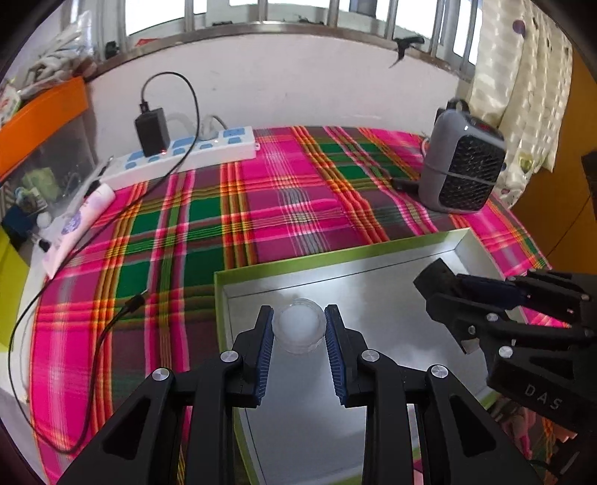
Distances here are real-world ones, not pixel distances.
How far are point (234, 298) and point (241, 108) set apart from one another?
0.392m

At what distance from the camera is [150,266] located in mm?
181

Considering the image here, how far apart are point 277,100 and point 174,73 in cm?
22.2

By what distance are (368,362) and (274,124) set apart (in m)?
0.475

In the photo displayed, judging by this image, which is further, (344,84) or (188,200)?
(344,84)

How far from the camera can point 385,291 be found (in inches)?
6.99

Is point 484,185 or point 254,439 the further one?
point 484,185

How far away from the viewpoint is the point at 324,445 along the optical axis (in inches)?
4.16

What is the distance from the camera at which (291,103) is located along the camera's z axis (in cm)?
39.9

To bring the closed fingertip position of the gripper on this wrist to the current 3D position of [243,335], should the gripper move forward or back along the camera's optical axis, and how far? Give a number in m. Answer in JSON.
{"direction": "back", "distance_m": 0.037}

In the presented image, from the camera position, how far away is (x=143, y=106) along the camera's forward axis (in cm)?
22.1

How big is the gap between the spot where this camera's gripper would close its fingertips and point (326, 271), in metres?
0.051

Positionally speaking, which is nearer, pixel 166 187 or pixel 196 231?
pixel 196 231

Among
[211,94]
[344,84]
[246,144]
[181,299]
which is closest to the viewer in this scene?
[181,299]

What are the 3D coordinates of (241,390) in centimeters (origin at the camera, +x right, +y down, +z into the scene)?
(-1.9, 4.5, 6.5)

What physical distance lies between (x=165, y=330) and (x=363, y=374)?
0.480 feet

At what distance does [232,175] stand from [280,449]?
0.286m

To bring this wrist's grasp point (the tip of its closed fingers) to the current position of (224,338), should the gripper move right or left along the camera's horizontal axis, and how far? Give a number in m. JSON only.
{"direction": "left", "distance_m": 0.043}

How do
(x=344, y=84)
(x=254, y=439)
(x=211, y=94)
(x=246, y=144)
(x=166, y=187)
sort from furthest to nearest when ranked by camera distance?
(x=344, y=84)
(x=211, y=94)
(x=246, y=144)
(x=166, y=187)
(x=254, y=439)

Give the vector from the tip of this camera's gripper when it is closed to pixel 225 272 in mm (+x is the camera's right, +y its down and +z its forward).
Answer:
(-47, -23, 13)

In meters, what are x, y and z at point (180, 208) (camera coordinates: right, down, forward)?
(-0.132, -0.051, 0.232)

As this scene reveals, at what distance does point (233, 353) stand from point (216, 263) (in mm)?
122

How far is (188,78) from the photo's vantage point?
0.301 metres

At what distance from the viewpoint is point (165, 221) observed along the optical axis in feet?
0.719

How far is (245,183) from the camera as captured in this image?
0.262 m

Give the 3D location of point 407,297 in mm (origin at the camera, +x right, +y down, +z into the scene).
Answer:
(91, 36, 175)

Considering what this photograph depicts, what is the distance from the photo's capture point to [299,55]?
321mm
